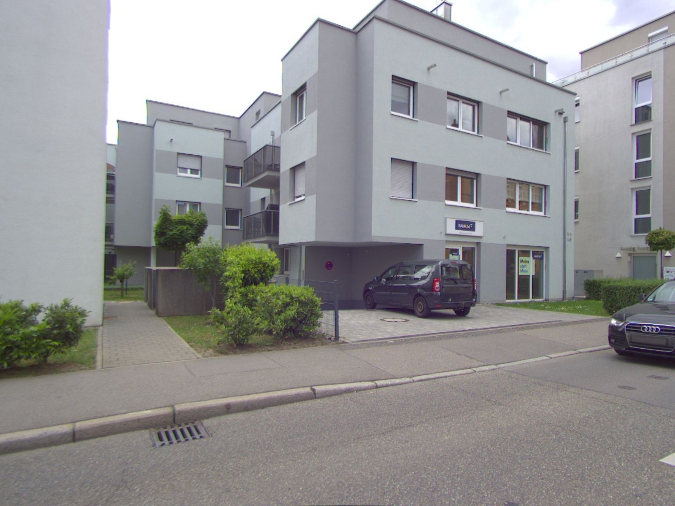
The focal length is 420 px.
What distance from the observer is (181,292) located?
11.7 meters

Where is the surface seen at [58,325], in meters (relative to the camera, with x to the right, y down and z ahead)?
(-3.86, 0.97, 5.84)

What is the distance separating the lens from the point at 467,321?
35.5 ft

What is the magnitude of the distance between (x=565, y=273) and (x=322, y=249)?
37.4ft

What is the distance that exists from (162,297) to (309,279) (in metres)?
7.68

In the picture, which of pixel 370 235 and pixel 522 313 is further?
pixel 370 235

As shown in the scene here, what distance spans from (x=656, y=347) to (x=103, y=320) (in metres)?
12.0

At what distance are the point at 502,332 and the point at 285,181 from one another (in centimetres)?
993

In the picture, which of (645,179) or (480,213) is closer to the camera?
(480,213)

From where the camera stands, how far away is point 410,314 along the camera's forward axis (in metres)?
12.1

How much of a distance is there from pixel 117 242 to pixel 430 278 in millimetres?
20430

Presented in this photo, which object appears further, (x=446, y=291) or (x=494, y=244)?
(x=494, y=244)

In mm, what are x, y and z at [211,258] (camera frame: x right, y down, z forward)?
(-3012, 121, 10041)

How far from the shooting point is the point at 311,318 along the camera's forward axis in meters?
7.61

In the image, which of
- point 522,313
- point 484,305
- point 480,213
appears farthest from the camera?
point 480,213

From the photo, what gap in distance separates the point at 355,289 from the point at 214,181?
12.5m

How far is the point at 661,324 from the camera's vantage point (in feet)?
23.0

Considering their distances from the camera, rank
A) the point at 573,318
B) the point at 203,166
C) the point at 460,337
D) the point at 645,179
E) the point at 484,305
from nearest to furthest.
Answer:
the point at 460,337 → the point at 573,318 → the point at 484,305 → the point at 645,179 → the point at 203,166

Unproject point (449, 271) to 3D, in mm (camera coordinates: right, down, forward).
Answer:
(3446, 550, 12721)

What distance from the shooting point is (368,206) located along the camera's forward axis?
13.8 m

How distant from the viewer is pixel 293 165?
51.9 feet

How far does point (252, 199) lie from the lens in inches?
963

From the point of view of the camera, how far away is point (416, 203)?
14713 millimetres
